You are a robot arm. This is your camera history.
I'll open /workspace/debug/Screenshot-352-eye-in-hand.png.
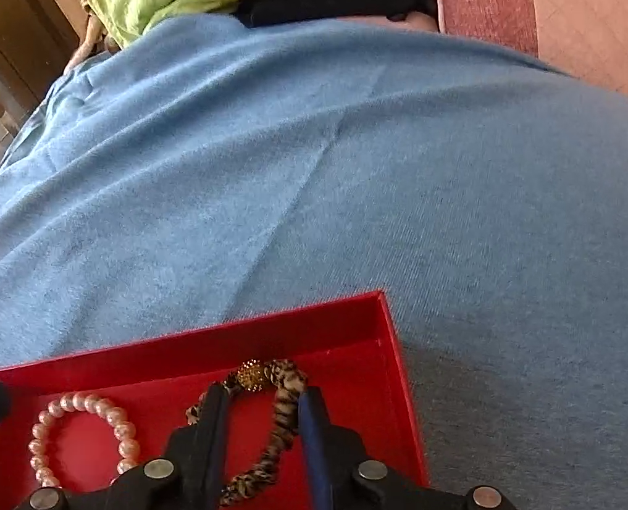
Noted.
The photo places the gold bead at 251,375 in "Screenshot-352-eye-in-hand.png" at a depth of 148 millimetres.
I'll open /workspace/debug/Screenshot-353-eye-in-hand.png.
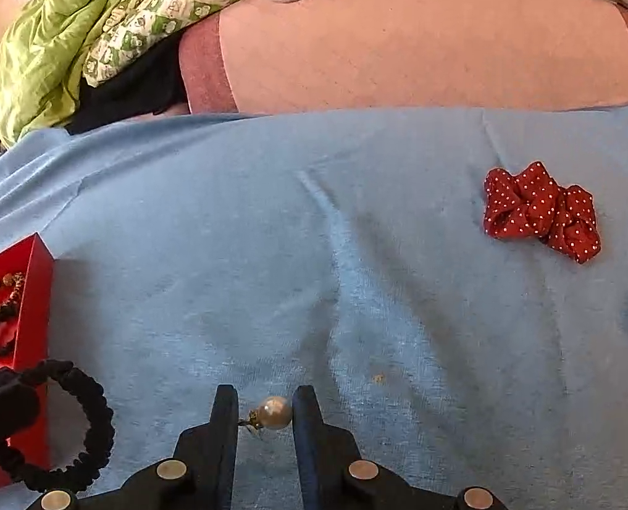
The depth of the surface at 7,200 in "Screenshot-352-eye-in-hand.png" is 309 millimetres.
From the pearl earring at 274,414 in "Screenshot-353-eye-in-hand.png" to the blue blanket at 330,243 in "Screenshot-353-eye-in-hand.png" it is 166 millimetres.
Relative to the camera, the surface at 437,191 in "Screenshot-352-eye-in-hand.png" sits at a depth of 206 millimetres.
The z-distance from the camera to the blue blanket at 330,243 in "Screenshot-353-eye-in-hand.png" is 266 millimetres.
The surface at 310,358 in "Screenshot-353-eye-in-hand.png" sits 197 millimetres from the camera.
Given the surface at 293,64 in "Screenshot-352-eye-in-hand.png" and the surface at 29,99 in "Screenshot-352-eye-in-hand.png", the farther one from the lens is the surface at 29,99 in "Screenshot-352-eye-in-hand.png".
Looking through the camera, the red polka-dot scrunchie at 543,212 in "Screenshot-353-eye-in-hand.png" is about 212 millimetres away.
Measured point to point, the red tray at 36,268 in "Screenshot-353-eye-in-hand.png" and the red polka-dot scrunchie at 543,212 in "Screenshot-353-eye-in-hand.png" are 393 millimetres apart.
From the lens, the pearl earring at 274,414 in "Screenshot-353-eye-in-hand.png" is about 112 millimetres away.
